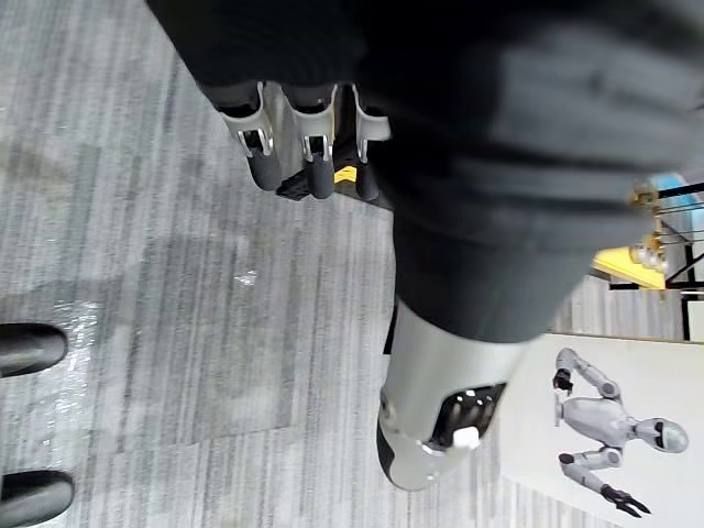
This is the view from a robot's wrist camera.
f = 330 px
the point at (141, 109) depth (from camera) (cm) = 56.1
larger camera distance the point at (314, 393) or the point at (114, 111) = point at (314, 393)
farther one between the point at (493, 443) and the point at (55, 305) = point at (493, 443)
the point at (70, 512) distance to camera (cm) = 48.0
